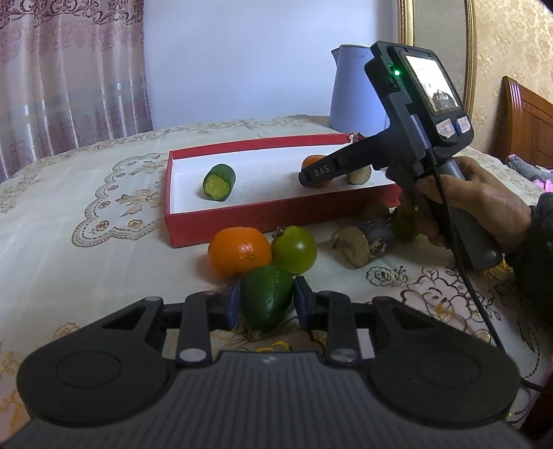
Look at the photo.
Hey, which is nearer the camera, the green tomato at (x=294, y=249) or the avocado at (x=266, y=301)? -> The avocado
Out of the surface at (x=152, y=113) and the surface at (x=205, y=2), which one is the farther away? -> The surface at (x=152, y=113)
is the tablecloth at (x=86, y=221) nearer to camera compared to the surface at (x=188, y=309) -> No
Of the surface at (x=368, y=119) and the surface at (x=483, y=236), which has the smaller depth? -> The surface at (x=483, y=236)
I want to know how far the surface at (x=293, y=342) is from the camera. Report lengths in centimetres. -> Around 13.4 cm
What is the true 3D distance from the tablecloth at (x=86, y=221) to the avocado at (x=266, y=301) (centimetres)? -> Around 25.3 cm
